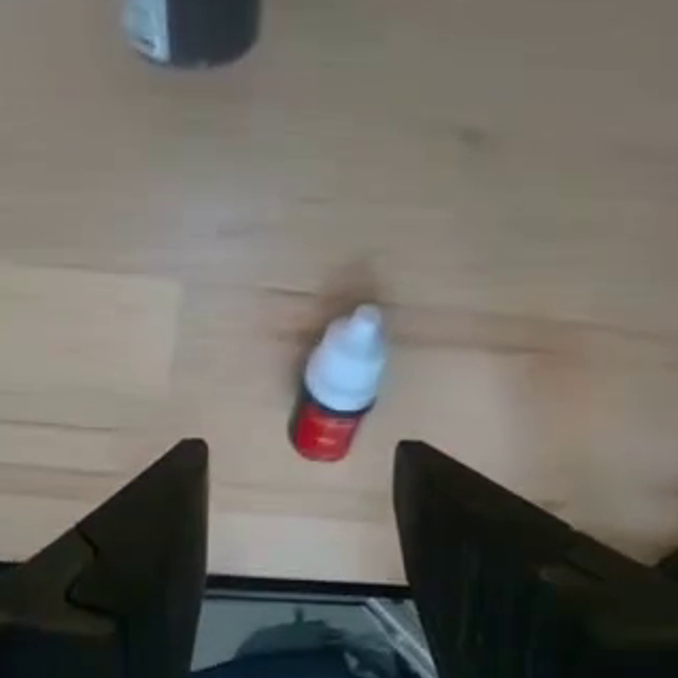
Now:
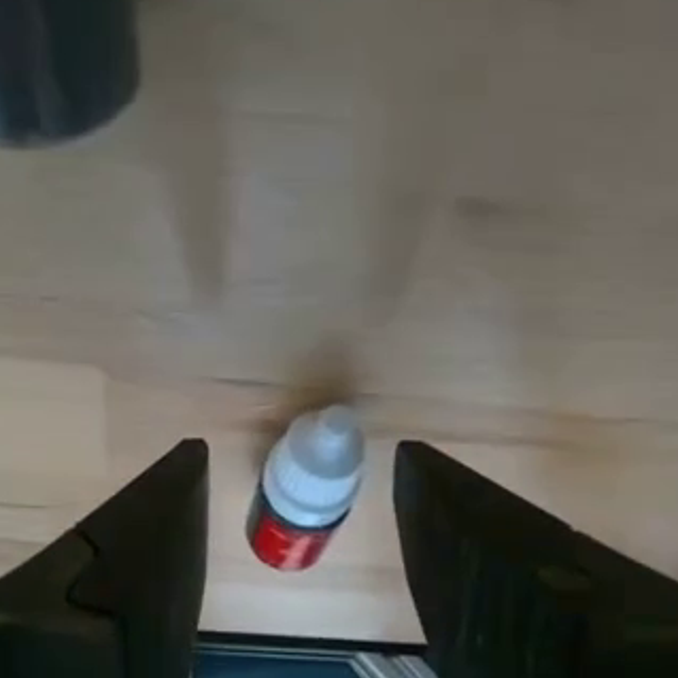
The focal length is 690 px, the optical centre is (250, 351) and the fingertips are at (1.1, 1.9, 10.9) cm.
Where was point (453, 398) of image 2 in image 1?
[456, 305]
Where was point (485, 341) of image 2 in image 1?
[479, 255]
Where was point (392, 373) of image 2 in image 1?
[408, 283]
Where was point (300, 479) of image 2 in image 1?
[338, 364]
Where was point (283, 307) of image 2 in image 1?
[326, 222]
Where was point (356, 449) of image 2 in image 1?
[380, 344]
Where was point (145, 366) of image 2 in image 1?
[212, 278]
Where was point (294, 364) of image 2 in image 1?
[330, 275]
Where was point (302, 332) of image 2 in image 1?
[338, 247]
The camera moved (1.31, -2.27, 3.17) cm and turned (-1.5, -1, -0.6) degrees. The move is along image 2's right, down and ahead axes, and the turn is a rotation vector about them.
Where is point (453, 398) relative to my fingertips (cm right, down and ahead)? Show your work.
Same point in image 1: (456, 305)
Lens distortion: small
Without the rotation = (456, 305) rotated by (1.5, 1, 0.6) degrees = (470, 289)
Shift in y = 289 - 398 = -109 px
Pixels from centre = 289 - 351 = -62 px
Depth = (focal length * move down - pixels from centre * move ahead) / shift = (690 * (-2.27) - (-62) * 3.17) / (-109) = (-1566.3 - (-196.54)) / (-109) = -1369.76 / (-109) = 12.6 cm
Right of the camera = (x - centre x) * depth / focal length = (453 - 250) * 12.6 / 690 = 3.7 cm
Down from the camera = (y - centre y) * depth / focal length = (398 - 351) * 12.6 / 690 = 0.9 cm
Offset = (right, down, depth) - fingertips = (3.7, 0.9, 12.6) - (1.1, 1.9, 10.9) = (2.6, -1.0, 1.7) cm
Is that point where the fingertips would close? no
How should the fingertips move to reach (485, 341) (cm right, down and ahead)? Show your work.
Same point in image 1: (479, 255)
Lens distortion: small
Without the rotation = (479, 255) rotated by (1.5, 1, 0.6) degrees = (494, 238)
Shift in y = 238 - 341 = -103 px
Pixels from centre = 238 - 351 = -113 px
Depth = (focal length * move down - pixels from centre * move ahead) / shift = (690 * (-2.27) - (-113) * 3.17) / (-103) = (-1566.3 - (-358.21)) / (-103) = -1208.09 / (-103) = 11.7 cm
Right of the camera = (x - centre x) * depth / focal length = (485 - 250) * 11.7 / 690 = 4.0 cm
Down from the camera = (y - centre y) * depth / focal length = (341 - 351) * 11.7 / 690 = -0.2 cm
Offset = (right, down, depth) - fingertips = (4.0, -0.2, 11.7) - (1.1, 1.9, 10.9) = (2.9, -2.1, 0.8) cm
Is that point where the fingertips would close? maybe
